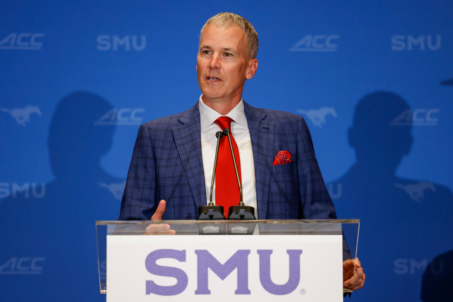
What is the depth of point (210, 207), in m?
6.15
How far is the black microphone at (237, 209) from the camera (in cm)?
615.0
